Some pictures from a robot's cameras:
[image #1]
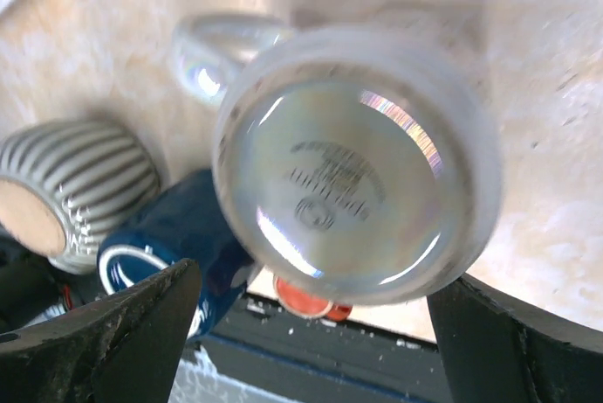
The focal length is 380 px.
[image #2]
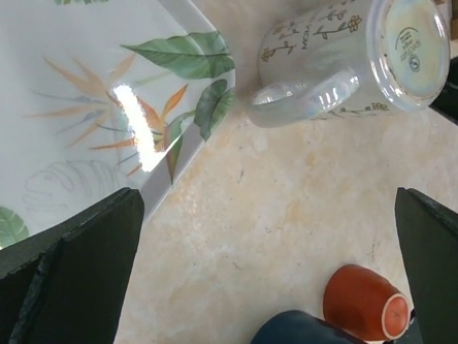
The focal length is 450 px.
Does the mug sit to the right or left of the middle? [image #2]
right

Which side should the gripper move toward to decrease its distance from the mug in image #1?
left

